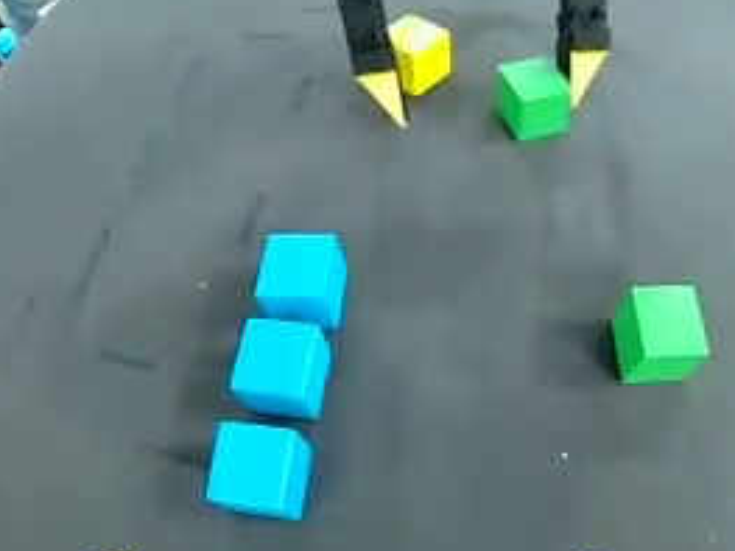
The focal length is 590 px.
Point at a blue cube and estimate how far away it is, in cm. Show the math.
Location: (258, 465)
Endpoints: (252, 514), (267, 426)
Apparent size = √((267 - 252)² + (514 - 426)²) = 89 px
Real size ≈ 3.3 cm
Depth = focal length × real size / apparent size = 590 × 3.3 / 89 = 21.9 cm
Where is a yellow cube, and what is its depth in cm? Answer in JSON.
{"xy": [426, 48], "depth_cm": 28.0}
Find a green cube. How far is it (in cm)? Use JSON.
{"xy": [532, 88], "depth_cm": 25.9}
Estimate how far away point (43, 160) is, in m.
0.34
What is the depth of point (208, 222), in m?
0.29
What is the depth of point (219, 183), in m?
0.30
